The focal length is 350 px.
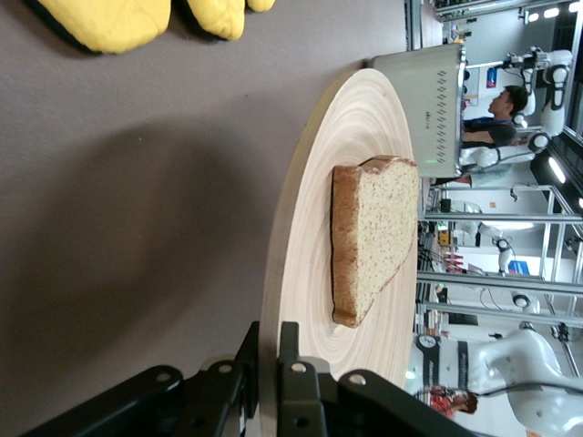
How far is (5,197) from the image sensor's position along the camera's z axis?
0.478 feet

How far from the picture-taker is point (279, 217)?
0.461 ft

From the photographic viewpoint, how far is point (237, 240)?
0.304m

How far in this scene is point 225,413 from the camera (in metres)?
0.088

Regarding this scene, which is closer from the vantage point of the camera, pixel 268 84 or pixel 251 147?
pixel 251 147

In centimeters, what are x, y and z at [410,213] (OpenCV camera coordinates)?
(9.4, -0.7, 28.7)

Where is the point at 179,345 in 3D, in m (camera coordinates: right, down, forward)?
(-0.078, 0.084, 0.239)

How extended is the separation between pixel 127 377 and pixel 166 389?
4.73 inches

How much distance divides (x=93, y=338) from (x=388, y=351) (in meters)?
0.237

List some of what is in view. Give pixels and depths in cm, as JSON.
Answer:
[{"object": "bread", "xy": [370, 237], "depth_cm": 22.7}]

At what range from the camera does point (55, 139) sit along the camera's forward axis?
0.163m

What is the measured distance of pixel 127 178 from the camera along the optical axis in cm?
20.1

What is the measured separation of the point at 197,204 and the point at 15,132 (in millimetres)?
120

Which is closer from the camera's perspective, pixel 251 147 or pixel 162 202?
pixel 162 202

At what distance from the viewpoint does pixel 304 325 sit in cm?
19.2

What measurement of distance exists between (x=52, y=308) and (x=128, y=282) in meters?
0.043

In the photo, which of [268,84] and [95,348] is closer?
[95,348]

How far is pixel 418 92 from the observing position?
2.135 ft
